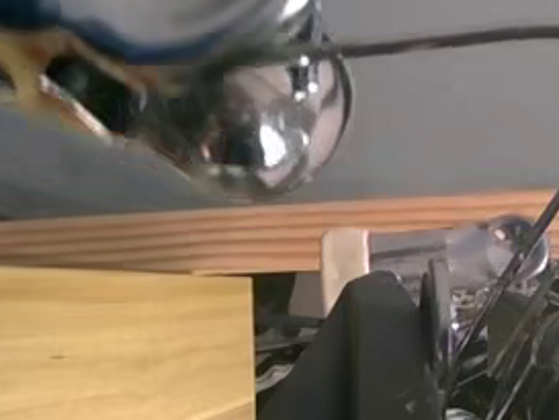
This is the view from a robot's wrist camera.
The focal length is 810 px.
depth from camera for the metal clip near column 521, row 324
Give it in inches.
3.0in.
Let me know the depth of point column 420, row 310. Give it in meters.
0.079m.
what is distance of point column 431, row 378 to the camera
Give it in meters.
0.071m.
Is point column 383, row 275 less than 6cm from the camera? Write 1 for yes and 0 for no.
0
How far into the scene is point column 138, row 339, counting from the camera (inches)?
20.5in.
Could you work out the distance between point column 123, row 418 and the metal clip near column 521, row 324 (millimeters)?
443mm.
